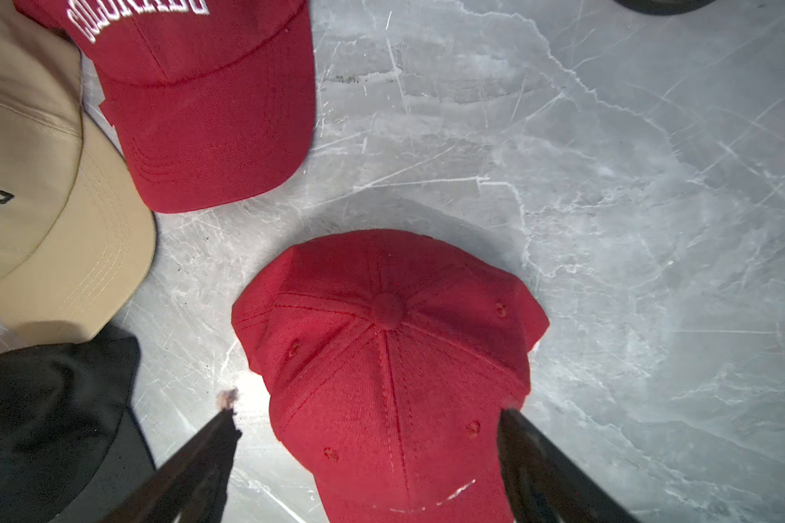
If the wrist camera were remounted upside down, on which side of the gripper would the beige cap at (54,232) show up in its photos, left or right?
Right.

Working right-to-left across the frame, which of the beige cap at (54,232) and the red cap at (389,333) gets handled last, the beige cap at (54,232) or the red cap at (389,333)?
The beige cap.

